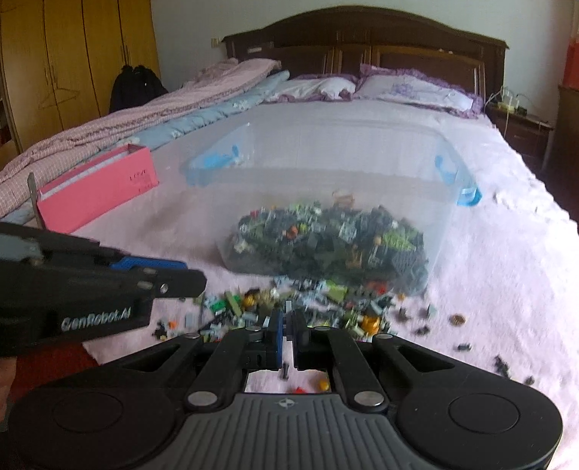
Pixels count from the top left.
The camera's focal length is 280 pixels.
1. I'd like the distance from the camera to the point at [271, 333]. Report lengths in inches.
About 4.0 inches from the camera.
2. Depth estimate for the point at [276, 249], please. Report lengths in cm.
Roughly 30.0 centimetres from the viewpoint.
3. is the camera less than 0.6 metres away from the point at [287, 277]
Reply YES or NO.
YES.
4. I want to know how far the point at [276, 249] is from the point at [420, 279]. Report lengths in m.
About 0.157 metres.
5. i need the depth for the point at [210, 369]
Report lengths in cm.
It's 6.6 centimetres away.
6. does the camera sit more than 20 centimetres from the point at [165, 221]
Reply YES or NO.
YES.
